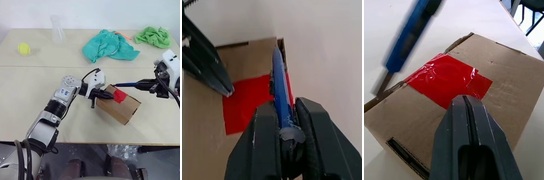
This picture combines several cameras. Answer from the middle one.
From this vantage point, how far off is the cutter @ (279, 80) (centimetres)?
approximately 10.3 centimetres

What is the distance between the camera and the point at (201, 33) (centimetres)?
approximately 17.3 centimetres

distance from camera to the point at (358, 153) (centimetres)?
approximately 6.5 centimetres

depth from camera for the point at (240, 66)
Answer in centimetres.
approximately 19.3 centimetres

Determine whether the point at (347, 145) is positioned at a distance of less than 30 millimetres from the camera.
no

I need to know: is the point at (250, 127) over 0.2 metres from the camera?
no

